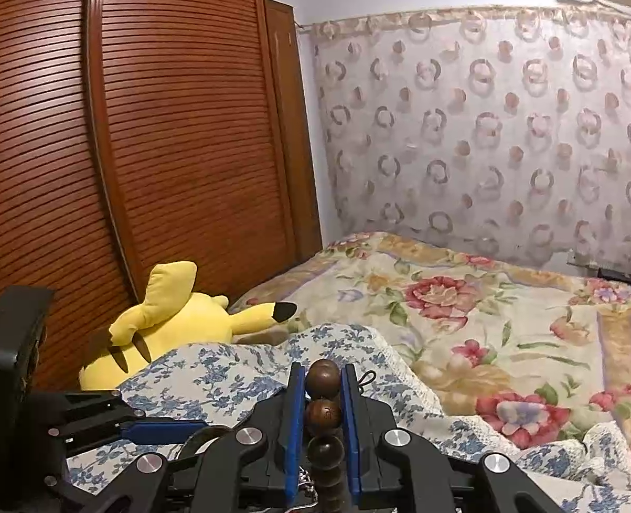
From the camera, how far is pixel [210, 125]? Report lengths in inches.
~39.0 in
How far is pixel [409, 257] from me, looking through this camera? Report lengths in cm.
~128.6 cm
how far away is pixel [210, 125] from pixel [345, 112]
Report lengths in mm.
~1306 mm
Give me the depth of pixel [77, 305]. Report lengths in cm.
~71.3 cm
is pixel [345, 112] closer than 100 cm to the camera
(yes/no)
No
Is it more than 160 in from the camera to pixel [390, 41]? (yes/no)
No
